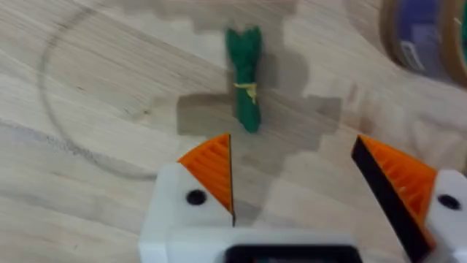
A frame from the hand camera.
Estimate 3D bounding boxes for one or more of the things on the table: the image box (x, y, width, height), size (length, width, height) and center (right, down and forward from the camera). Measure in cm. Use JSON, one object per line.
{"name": "green bundle", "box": [226, 26, 36, 107], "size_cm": [9.9, 3.3, 2.6], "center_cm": [1.1, -5.2, 27.3]}

